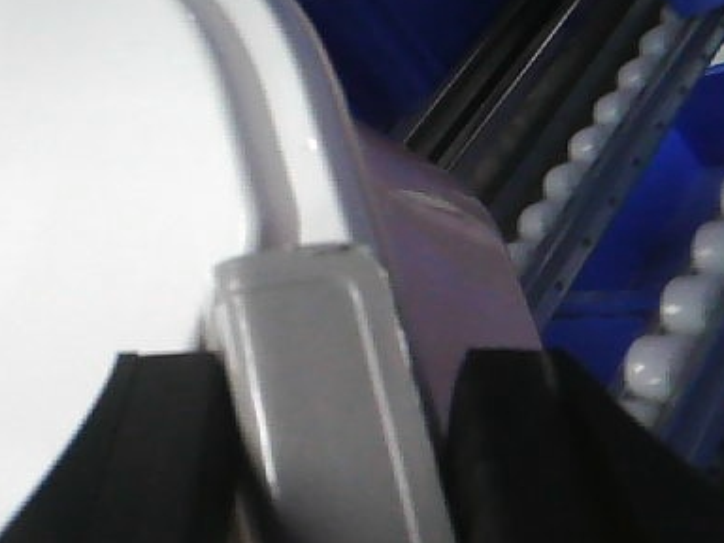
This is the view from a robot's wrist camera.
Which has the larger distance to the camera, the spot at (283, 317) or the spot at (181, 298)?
The spot at (181, 298)

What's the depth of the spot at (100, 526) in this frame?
About 8.0 cm

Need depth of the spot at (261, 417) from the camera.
About 9.8 cm

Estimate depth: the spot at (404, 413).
About 10.4 cm

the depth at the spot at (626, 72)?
About 68.8 cm

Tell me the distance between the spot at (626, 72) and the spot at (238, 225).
About 60.8 cm

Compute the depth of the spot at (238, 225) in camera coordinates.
About 13.6 cm

